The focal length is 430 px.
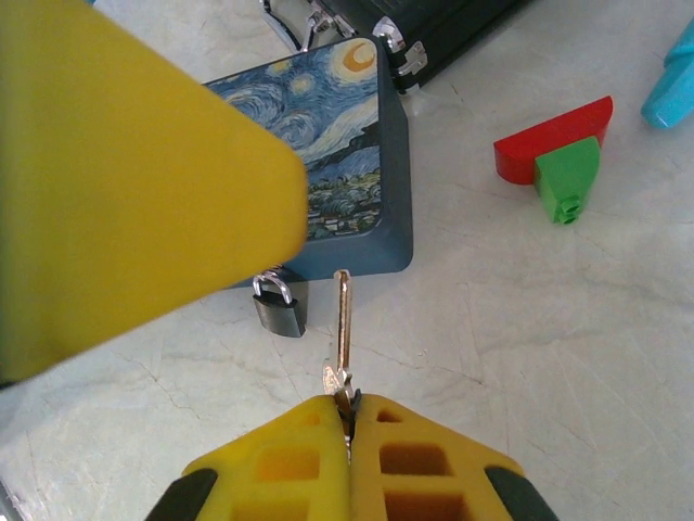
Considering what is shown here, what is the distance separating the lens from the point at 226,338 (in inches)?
12.25

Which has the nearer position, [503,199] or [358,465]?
[358,465]

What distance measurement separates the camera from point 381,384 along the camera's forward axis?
259 millimetres

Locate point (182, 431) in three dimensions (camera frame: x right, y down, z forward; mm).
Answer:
(-113, 121, 302)

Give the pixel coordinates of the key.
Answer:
(344,315)

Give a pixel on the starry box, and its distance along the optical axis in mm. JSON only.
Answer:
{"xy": [347, 163], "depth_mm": 226}

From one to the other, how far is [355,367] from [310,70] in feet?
0.60

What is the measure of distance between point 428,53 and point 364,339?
192 mm

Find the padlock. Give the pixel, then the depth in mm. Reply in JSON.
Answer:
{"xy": [279, 308], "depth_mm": 269}

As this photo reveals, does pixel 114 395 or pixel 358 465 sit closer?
pixel 358 465

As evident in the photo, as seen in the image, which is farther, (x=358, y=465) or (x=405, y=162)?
(x=405, y=162)

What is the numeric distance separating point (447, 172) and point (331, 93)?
9.4cm

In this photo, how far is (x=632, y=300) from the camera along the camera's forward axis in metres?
0.22

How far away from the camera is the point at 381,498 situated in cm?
5.6

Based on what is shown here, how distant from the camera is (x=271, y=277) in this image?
0.26 m

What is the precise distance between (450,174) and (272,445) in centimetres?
24.6

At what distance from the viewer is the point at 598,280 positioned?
0.760 feet

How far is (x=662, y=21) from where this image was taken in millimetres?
262

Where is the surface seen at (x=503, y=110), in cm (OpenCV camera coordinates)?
(10.8, -10.2, 28.4)

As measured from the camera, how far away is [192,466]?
64 millimetres
